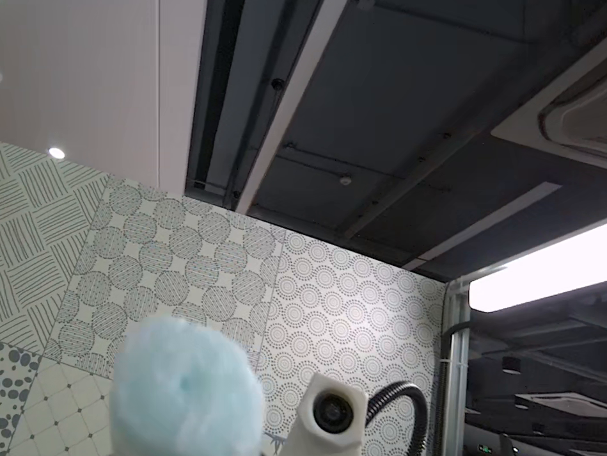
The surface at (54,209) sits 727 millimetres from the camera.
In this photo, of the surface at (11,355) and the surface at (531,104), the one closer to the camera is the surface at (11,355).
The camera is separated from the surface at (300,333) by 800 millimetres.
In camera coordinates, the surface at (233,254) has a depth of 805 millimetres.
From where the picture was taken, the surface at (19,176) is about 728 millimetres away.
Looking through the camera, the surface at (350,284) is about 867 millimetres away.
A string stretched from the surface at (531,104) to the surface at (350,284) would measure 1768 millimetres.
